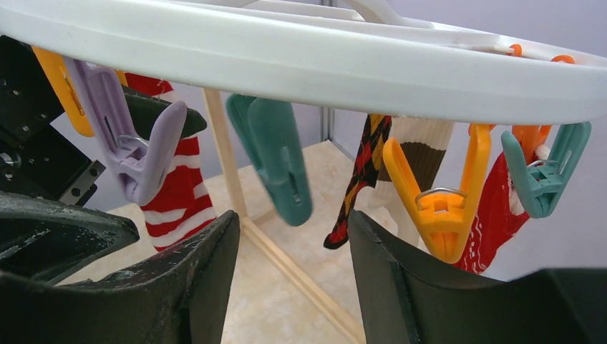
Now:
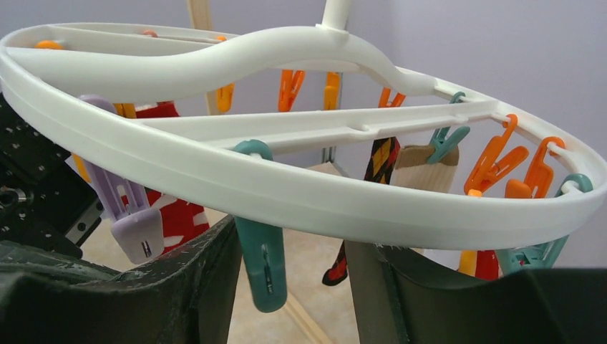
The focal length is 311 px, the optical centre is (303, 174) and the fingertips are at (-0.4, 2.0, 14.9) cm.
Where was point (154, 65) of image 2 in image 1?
out of view
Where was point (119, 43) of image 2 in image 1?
out of view
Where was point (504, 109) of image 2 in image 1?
[506, 41]
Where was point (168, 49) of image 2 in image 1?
out of view
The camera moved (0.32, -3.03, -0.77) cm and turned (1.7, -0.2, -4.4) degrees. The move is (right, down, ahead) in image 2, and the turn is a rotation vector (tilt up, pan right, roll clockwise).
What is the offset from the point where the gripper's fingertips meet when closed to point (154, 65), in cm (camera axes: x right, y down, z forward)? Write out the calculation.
Match in image 1: out of view, so can't triangulate
Depth ≈ 14.8 cm
Right of the camera = (x - centre x) * depth / focal length = (154 - 303) * 14.8 / 311 = -7.1 cm
Down from the camera = (y - centre y) * depth / focal length = (65 - 174) * 14.8 / 311 = -5.2 cm
Offset = (right, down, depth) - fingertips = (-7.1, -5.2, 14.8) - (-0.4, 2.0, 14.9) = (-6.7, -7.2, -0.1) cm
Would the fingertips close on that exact spot? no
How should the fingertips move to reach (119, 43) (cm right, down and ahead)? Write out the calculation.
Match in image 1: out of view, so can't triangulate
Depth ≈ 19.8 cm
Right of the camera ≈ -11.9 cm
Down from the camera ≈ -8.4 cm
Offset = (right, down, depth) - fingertips = (-11.9, -8.4, 19.8) - (-0.4, 2.0, 14.9) = (-11.5, -10.4, 4.9) cm
Would the fingertips close on that exact spot? no
